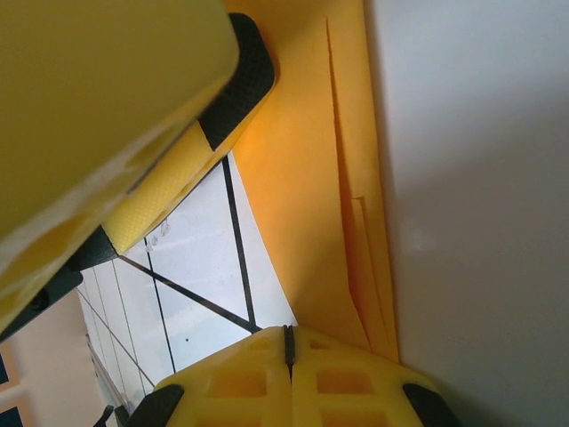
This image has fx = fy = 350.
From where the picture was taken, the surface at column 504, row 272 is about 52 mm away.
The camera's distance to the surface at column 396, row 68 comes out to 58 mm.
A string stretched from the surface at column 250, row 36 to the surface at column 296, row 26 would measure 10 mm.
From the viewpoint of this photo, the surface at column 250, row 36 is 73 mm away.
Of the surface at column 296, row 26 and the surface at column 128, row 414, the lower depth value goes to the surface at column 296, row 26.
